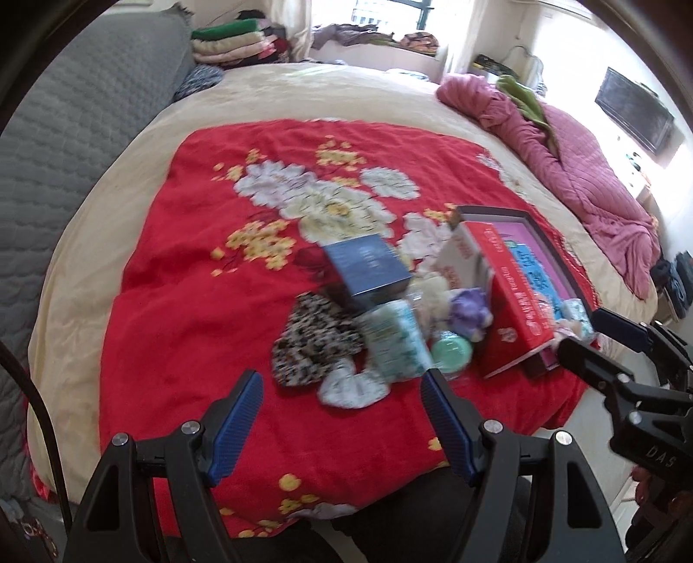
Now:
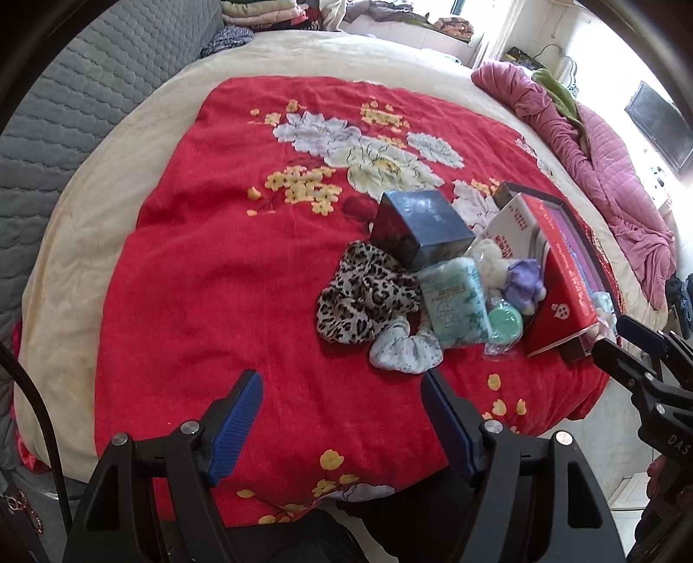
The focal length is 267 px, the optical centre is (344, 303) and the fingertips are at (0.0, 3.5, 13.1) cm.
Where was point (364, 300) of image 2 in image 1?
[307, 349]
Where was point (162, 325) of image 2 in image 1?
[148, 376]
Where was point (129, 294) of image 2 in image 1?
[121, 350]
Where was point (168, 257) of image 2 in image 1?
[149, 317]
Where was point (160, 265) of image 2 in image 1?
[143, 324]
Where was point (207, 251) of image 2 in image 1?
[181, 310]
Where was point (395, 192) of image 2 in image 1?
[337, 242]
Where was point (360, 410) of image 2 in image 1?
[313, 440]
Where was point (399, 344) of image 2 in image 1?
[341, 384]
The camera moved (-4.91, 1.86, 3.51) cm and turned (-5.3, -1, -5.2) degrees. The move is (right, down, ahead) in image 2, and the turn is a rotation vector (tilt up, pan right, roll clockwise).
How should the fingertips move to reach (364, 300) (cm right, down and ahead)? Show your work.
In image 1: (307, 349)
Lens distortion: small
Corrected for the turn = (307, 349) rotated by (5.3, 1, 5.2) degrees = (309, 321)
Parallax in x = 309 - 364 = -55 px
Pixels from centre = 309 - 344 = -35 px
Depth = (focal length · move right - pixels from centre · move ahead) / parallax = (267 · (-4.91) - (-35) · 3.51) / (-55) = (-1310.97 - (-122.85)) / (-55) = -1188.12 / (-55) = 21.6 cm
Right of the camera = (x - centre x) · depth / focal length = (364 - 344) · 21.6 / 267 = 1.6 cm
Down from the camera = (y - centre y) · depth / focal length = (300 - 303) · 21.6 / 267 = -0.2 cm
From the fingertips = (right, down, depth) - fingertips = (1.6, -0.2, 21.6) - (0.0, 3.5, 13.1) = (1.6, -3.7, 8.5) cm
If I closed now, would that point be between the fingertips? no
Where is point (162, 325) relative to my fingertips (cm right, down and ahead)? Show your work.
In image 1: (148, 376)
Lens distortion: too large to triangulate
Depth ≈ 19.5 cm
Right of the camera ≈ -16.1 cm
Down from the camera ≈ 2.0 cm
From the fingertips = (right, down, depth) - fingertips = (-16.1, 2.0, 19.5) - (0.0, 3.5, 13.1) = (-16.1, -1.5, 6.4) cm
If I closed now, would that point be between the fingertips? no
